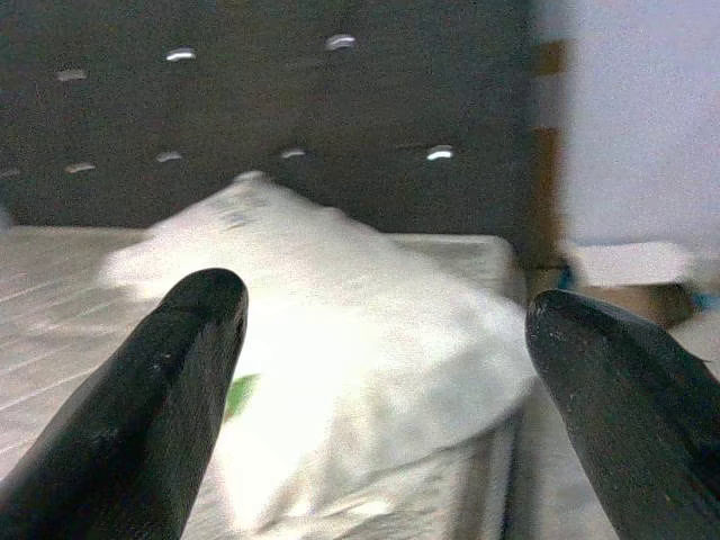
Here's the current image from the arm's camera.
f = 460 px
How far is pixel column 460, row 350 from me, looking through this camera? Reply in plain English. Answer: I'd say 44.5 cm.
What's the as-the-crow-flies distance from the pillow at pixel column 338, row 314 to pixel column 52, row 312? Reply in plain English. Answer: Roughly 67.4 cm in a straight line.
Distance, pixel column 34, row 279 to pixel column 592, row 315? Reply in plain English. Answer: Around 114.8 cm.
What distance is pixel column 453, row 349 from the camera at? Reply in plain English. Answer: That's 44.3 cm.
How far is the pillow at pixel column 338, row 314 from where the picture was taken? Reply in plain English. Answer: Roughly 45.7 cm from the viewpoint.
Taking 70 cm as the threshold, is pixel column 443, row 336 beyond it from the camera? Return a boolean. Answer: False
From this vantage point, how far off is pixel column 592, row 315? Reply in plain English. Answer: Approximately 8.4 cm.
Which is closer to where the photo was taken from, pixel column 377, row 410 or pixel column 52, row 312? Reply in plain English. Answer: Pixel column 377, row 410 is nearer the lens.
